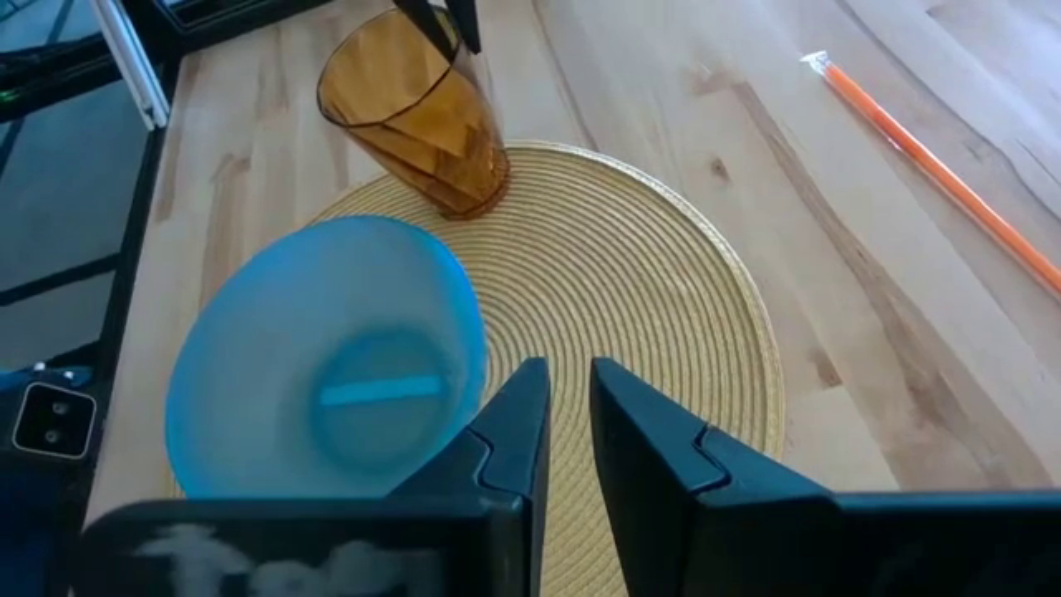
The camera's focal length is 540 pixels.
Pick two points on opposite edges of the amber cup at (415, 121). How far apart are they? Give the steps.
Actual size ≈ 7.4 cm
Edges: (362, 147), (482, 90)
Size in the image = √((482 - 362)² + (147 - 90)²) = 133 px
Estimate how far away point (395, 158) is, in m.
0.312
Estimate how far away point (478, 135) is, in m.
0.312
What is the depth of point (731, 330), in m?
0.294
